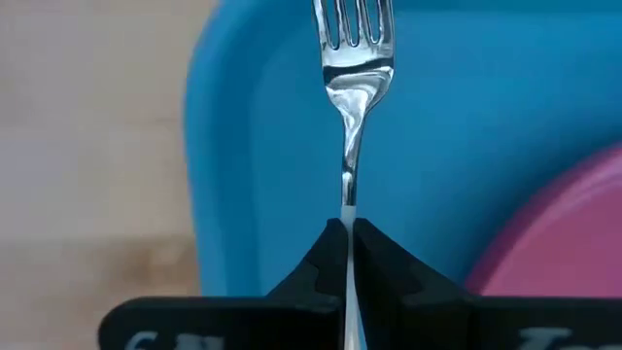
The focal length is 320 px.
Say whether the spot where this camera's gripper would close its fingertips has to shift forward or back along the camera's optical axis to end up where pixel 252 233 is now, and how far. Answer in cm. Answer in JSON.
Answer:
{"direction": "forward", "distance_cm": 3.5}

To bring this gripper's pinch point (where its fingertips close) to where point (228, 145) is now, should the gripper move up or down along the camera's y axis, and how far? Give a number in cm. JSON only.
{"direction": "up", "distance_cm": 3.2}

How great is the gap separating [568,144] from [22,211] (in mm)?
256

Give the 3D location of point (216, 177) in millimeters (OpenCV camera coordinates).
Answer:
(-41, 0, 132)

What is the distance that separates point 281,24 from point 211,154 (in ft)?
0.196

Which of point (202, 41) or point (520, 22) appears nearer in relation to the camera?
point (202, 41)

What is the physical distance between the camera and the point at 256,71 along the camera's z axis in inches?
5.12

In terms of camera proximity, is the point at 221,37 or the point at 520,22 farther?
the point at 520,22

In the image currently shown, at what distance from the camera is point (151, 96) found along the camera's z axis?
130 mm

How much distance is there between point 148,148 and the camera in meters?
0.133

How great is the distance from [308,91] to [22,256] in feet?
0.466

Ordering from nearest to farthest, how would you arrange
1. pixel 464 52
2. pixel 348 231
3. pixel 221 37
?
1. pixel 348 231
2. pixel 221 37
3. pixel 464 52

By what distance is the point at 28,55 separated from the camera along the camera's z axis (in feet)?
0.394

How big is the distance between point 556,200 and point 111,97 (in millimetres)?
210

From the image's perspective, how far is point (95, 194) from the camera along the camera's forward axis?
13.4cm

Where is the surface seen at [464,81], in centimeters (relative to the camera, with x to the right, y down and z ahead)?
(7.1, -4.5, 14.7)

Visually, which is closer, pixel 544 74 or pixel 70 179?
pixel 70 179

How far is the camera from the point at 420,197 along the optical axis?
0.155 metres

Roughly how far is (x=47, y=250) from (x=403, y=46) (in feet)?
0.591

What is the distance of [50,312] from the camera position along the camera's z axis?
0.140m

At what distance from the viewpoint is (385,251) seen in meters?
0.078

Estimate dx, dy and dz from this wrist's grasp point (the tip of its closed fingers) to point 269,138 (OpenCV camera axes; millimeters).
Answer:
(-29, -36, 29)

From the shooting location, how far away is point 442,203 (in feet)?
0.515

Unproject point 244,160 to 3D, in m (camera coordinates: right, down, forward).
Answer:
(-0.030, -0.007, 0.137)

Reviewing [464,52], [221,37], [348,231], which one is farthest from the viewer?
[464,52]

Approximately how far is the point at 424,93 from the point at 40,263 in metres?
0.187

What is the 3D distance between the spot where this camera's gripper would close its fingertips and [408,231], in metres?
0.062
